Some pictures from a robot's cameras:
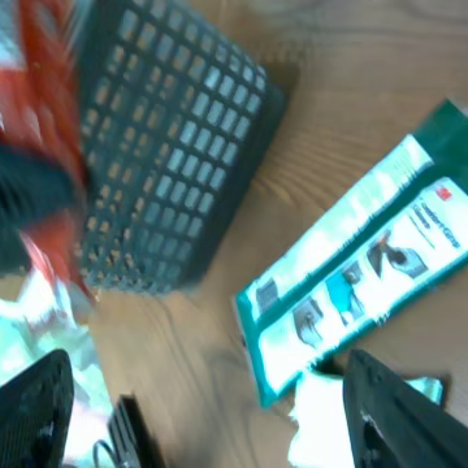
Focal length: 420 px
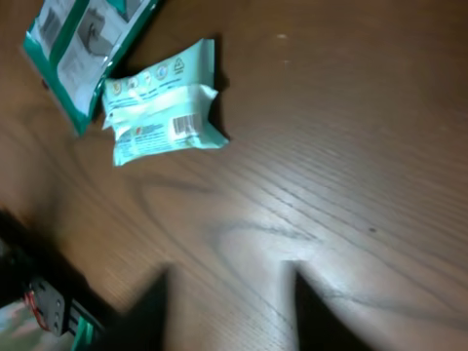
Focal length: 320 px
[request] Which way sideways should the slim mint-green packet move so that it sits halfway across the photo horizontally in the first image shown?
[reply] left
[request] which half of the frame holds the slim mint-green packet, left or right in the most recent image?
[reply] left
